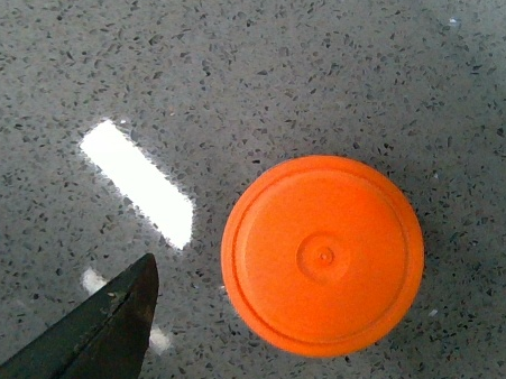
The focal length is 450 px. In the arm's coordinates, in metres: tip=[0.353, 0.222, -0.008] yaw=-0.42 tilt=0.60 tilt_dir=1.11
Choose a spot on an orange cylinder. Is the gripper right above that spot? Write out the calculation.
Orange cylinder: at (323, 255)
Where the gripper would land: (330, 266)
Offset right in the image ≈ -0.002 m
Offset up in the image ≈ 0.002 m
Image right, in the arm's axes = (cos(yaw), sin(yaw)) = (cos(-0.42), sin(-0.42)) = (0.913, -0.408)
Image up, in the arm's axes = (-sin(yaw), cos(yaw)) = (0.408, 0.913)
Move = offset right · image right + offset up · image up = -0.002 · (0.913, -0.408) + 0.002 · (0.408, 0.913) = (-0.001, 0.003) m
Goal = tip + move = (0.353, 0.222) + (-0.001, 0.003) = (0.352, 0.225) m
Length of the move = √((-0.001)² + 0.003²) = 0.003 m
Lined up (within 0.02 m)? 0.003 < 0.02, so yes
